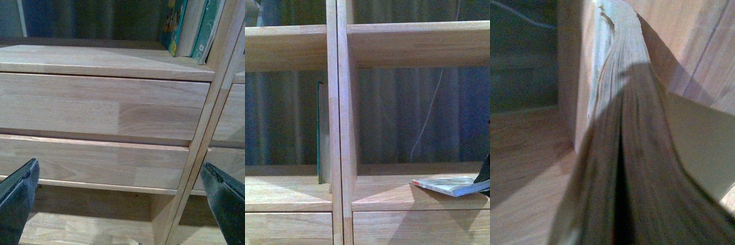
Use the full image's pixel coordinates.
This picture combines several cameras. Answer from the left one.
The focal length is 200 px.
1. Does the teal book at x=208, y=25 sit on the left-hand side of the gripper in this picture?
no
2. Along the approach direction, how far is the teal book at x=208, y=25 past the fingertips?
13.8in
